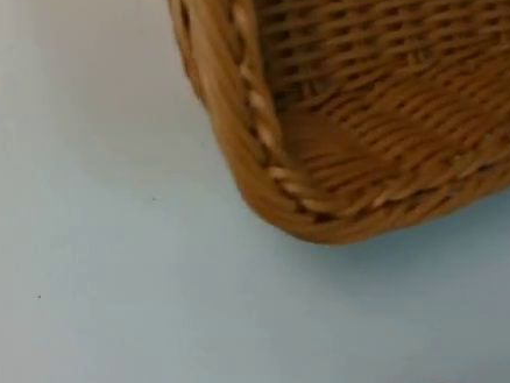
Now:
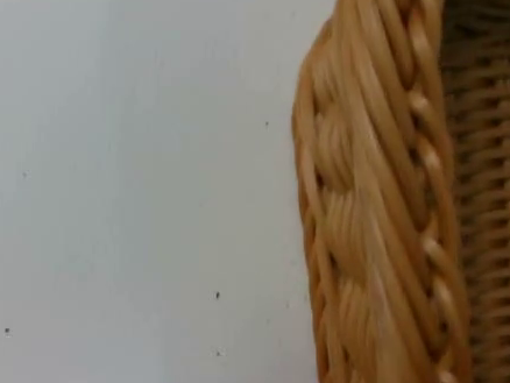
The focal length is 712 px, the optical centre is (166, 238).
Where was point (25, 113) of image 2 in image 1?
out of view
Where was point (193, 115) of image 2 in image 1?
out of view
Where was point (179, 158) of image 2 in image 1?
out of view
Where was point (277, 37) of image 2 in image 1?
out of view
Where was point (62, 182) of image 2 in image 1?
out of view
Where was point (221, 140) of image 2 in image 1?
out of view
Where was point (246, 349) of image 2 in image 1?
out of view
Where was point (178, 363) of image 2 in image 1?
out of view
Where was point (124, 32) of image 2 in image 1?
out of view
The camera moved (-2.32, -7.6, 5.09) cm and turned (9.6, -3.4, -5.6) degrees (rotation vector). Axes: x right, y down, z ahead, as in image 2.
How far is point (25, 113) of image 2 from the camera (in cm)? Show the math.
Match in image 1: out of view, so can't triangulate
Depth ≈ 16.0 cm
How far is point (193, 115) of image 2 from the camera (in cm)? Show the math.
Match in image 1: out of view, so can't triangulate
Depth ≈ 17.6 cm
